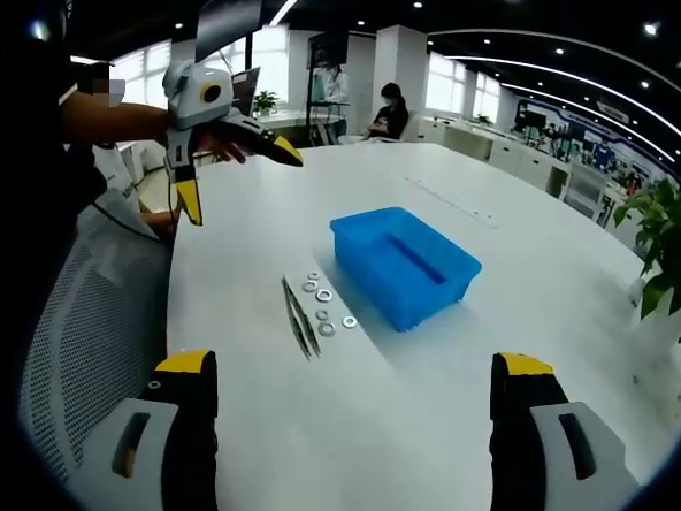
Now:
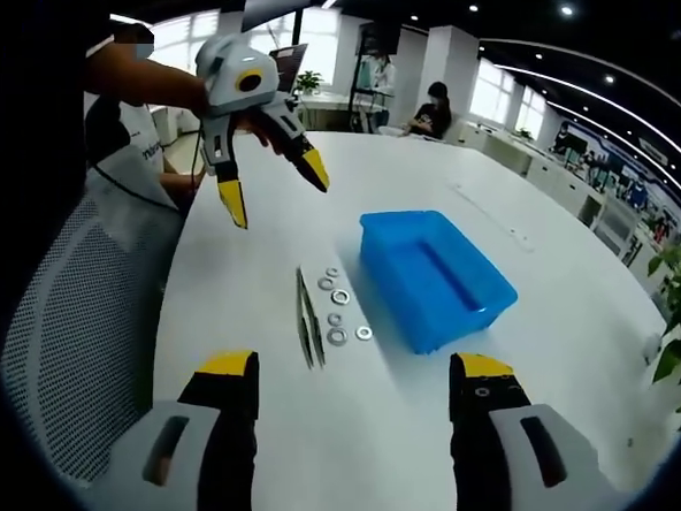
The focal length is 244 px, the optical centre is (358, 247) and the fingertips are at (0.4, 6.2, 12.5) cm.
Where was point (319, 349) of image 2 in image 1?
[313, 341]
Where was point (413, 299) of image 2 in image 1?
[386, 284]
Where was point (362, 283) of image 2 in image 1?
[341, 281]
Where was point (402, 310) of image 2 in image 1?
[378, 296]
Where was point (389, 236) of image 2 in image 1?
[357, 235]
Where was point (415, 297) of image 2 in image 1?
[387, 281]
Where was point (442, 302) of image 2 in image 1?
[415, 285]
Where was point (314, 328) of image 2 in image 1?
[306, 325]
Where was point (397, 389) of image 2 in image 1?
[386, 366]
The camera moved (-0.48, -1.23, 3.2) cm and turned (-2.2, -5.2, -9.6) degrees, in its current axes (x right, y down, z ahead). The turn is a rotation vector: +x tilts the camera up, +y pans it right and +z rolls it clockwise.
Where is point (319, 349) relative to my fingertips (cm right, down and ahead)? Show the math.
Match in image 1: (313, 341)
Lens distortion: small
Without the rotation = (313, 341) rotated by (2.2, 5.2, 9.6) degrees = (322, 322)
Disparity in y = 322 - 349 = -27 px
Pixels from centre = 322 - 247 = 75 px
Depth = (focal length * move down - pixels from centre * move ahead) / disparity = (244 * (-1.23) - 75 * 3.2) / (-27) = (-300.12 - 240) / (-27) = -540.12 / (-27) = 20.0 cm
Right of the camera: about -3.4 cm
Down from the camera: about 9.0 cm
Offset = (right, down, depth) - fingertips = (-3.4, 9.0, 20.0) - (0.4, 6.2, 12.5) = (-3.8, 2.8, 7.5) cm
Between the fingers? no
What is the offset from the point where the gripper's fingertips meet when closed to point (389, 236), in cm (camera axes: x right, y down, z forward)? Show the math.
Match in image 1: (357, 235)
Lens distortion: small
Without the rotation = (357, 235) rotated by (2.2, 5.2, 9.6) degrees = (382, 227)
Disparity in y = 227 - 236 = -9 px, too small to triangulate
Depth by eye: about 31.6 cm
Right of the camera = (x - centre x) * depth / focal length = (389 - 358) * 31.6 / 244 = 4.0 cm
Down from the camera = (y - centre y) * depth / focal length = (236 - 247) * 31.6 / 244 = -1.4 cm
Offset = (right, down, depth) - fingertips = (4.0, -1.4, 31.6) - (0.4, 6.2, 12.5) = (3.6, -7.6, 19.1) cm
Between the fingers? no
